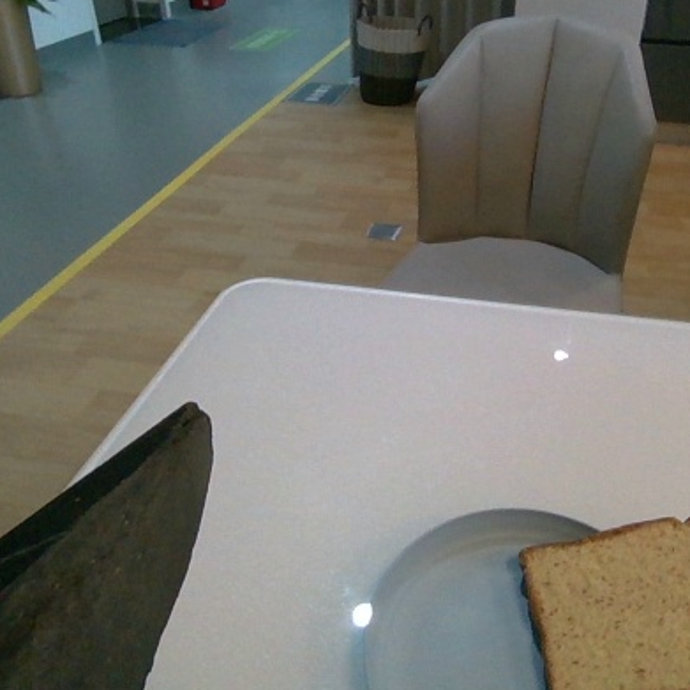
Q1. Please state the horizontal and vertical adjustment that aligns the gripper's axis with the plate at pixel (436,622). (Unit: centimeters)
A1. left: 0.6, down: 34.1

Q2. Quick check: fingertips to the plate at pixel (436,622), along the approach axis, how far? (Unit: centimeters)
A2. 20.4

